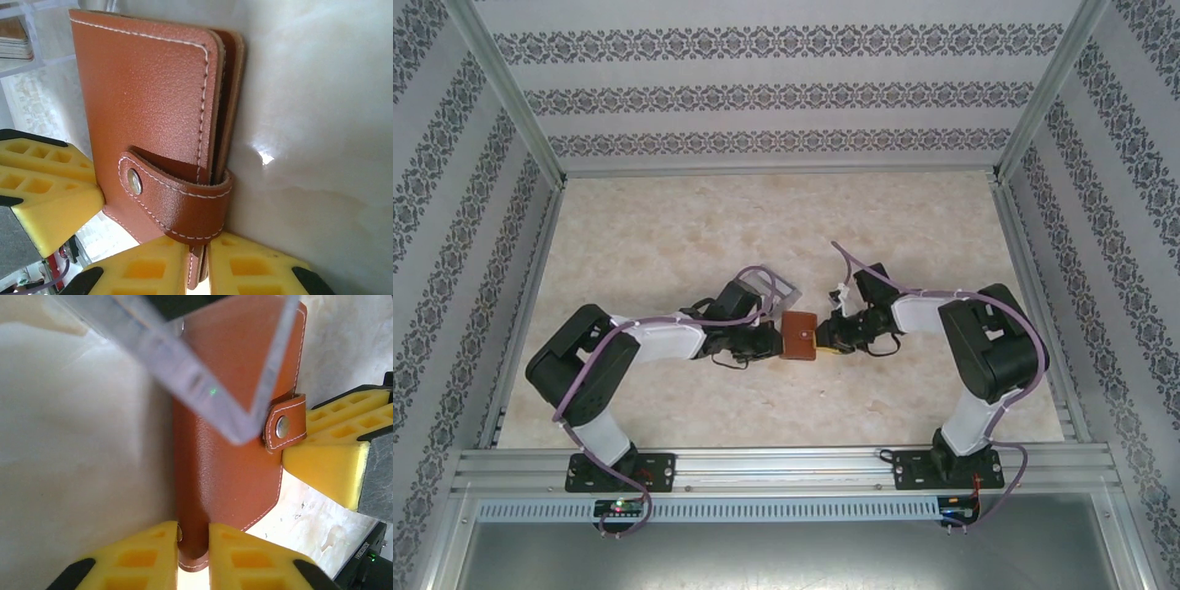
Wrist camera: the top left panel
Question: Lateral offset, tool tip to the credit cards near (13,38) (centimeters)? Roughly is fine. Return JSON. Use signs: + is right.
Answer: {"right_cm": -7}

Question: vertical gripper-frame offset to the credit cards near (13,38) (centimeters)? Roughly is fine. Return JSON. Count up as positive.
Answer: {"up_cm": 7}

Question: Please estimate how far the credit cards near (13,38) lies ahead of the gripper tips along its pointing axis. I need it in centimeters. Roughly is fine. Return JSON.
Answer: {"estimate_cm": 3}

